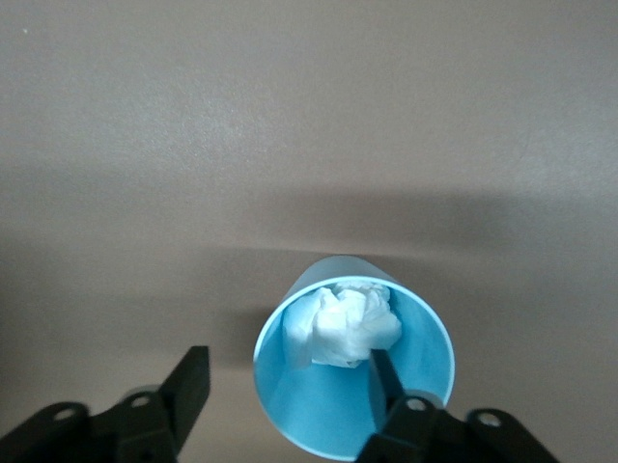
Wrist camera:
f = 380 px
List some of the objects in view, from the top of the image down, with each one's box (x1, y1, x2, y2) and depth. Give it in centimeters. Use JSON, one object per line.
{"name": "blue plastic cup", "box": [254, 256, 455, 461], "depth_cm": 17.3}
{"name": "crumpled white tissue", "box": [283, 281, 402, 368], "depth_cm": 19.2}

